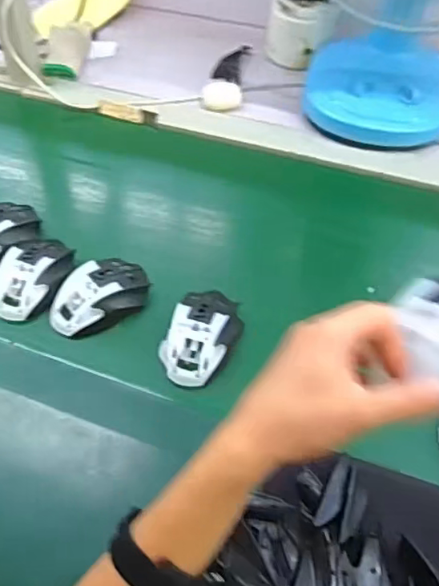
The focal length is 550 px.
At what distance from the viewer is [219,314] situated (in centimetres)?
56.5

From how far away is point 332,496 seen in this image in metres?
0.451

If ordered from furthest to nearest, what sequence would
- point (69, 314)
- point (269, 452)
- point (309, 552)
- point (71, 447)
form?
1. point (69, 314)
2. point (71, 447)
3. point (309, 552)
4. point (269, 452)

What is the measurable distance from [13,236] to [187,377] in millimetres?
279

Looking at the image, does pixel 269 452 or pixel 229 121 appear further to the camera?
pixel 229 121

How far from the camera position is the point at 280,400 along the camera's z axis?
311mm

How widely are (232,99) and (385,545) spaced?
0.620 metres

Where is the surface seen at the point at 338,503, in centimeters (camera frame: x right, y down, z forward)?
(9.7, 17.2, 44.3)

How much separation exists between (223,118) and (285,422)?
60.8cm

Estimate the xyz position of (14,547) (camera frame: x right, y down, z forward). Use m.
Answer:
(-0.181, 0.225, 0.444)

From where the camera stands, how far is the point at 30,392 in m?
0.558

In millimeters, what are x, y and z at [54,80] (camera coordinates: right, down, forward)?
(-246, -308, 854)

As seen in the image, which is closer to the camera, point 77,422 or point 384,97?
point 77,422

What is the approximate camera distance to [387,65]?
768 millimetres

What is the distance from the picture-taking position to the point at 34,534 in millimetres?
451

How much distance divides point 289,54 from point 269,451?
721 mm

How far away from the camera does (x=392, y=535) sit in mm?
443

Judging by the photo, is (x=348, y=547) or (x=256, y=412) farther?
(x=348, y=547)

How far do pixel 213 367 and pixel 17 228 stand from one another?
29.5cm

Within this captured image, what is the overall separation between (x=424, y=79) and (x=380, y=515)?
0.556 meters

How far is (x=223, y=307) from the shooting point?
0.583 m

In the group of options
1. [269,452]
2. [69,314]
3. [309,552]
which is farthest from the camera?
[69,314]

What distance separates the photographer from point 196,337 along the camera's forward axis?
0.548 metres
